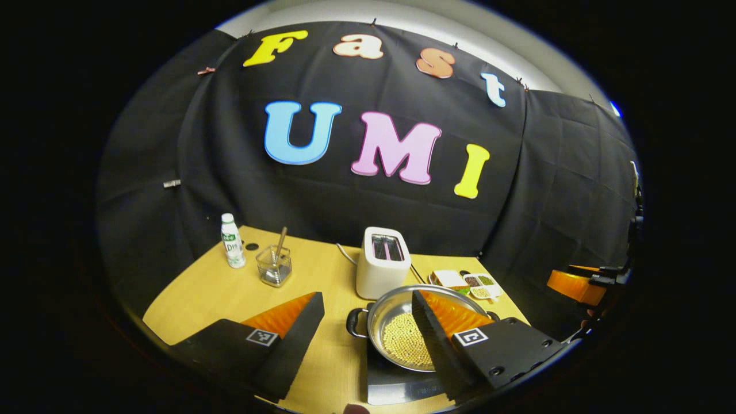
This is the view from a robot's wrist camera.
The range from the camera to pixel (333, 230) is 86.0 cm.
Pixel (390, 340) appears at a camera distance of 28.3 cm.
As far as I can tell, pixel (375, 239) is 55.3 cm from the camera.
From the viewpoint of this photo, pixel (415, 127) is 73.3 cm away.
The range from the camera to pixel (416, 168) is 79.7 cm.
Pixel (426, 281) and pixel (416, 168) sit about 54.8 cm from each other.
Of pixel (337, 349) and pixel (426, 281), the camera is closer to pixel (337, 349).
